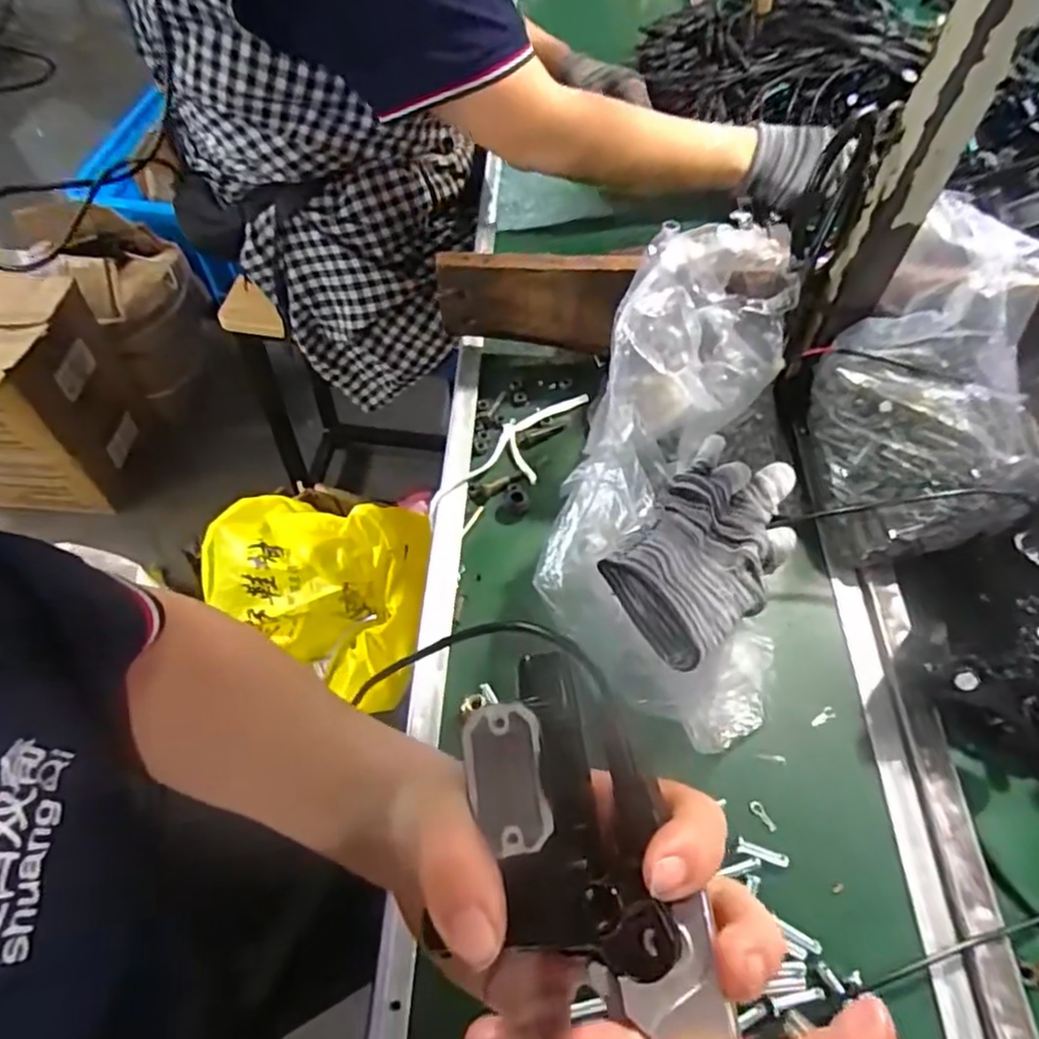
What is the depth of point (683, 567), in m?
0.38
